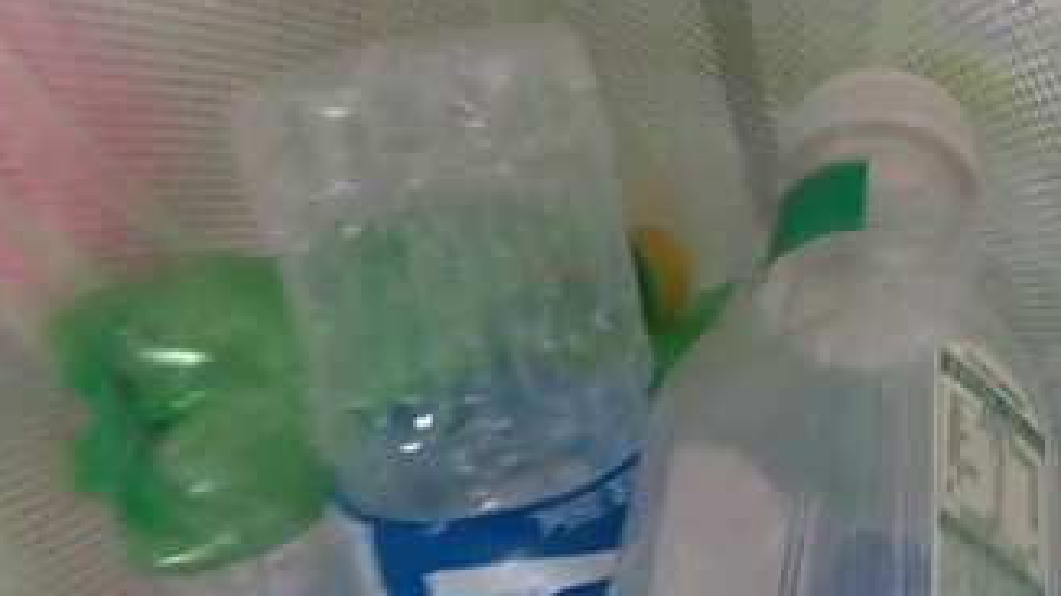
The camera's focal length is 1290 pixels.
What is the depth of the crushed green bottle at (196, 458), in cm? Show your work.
Real span: about 5.8 cm
Edge pixels: (152, 277), (222, 565)
Span in pixels = sqrt((222 - 152)^2 + (565 - 277)^2) = 296 px
Distance = focal length * real span / span in pixels = 1290 * 5.8 / 296 = 25.3 cm
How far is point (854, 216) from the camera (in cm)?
22.3
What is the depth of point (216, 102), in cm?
24.7
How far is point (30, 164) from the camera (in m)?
0.225
